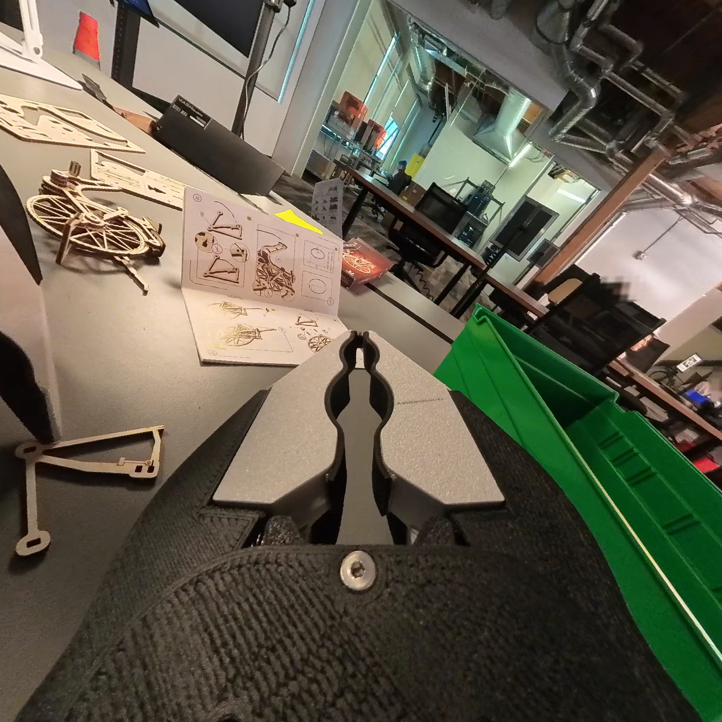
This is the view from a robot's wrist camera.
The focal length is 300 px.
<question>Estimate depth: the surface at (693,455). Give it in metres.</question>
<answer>Depth: 2.485 metres.</answer>
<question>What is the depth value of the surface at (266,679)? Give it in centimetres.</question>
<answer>Looks like 4.0 centimetres.</answer>
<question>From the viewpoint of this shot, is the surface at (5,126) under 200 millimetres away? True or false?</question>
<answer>False.</answer>
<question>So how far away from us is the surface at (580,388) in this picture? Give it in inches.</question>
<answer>Maybe 13.8 inches.</answer>
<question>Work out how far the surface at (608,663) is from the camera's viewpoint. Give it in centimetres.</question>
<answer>The depth is 4.1 centimetres.</answer>
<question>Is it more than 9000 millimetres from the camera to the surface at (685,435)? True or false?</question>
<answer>False.</answer>
